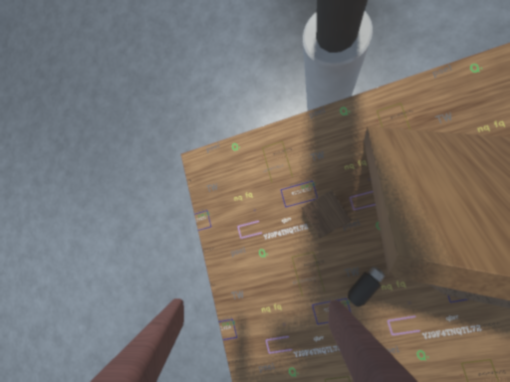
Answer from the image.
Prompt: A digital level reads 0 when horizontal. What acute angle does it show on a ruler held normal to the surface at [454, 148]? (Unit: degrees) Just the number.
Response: 37

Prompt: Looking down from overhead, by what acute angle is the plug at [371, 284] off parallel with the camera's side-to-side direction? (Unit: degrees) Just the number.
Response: 52

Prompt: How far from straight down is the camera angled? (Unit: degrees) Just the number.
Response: 14

